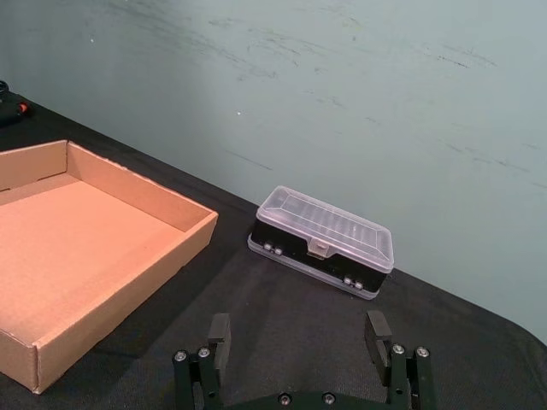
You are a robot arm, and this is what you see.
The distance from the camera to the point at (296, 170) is 73.0 cm.
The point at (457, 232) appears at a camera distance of 65.9 cm.
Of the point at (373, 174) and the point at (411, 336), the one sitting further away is the point at (373, 174).
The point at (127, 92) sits 80.7 cm from the camera.
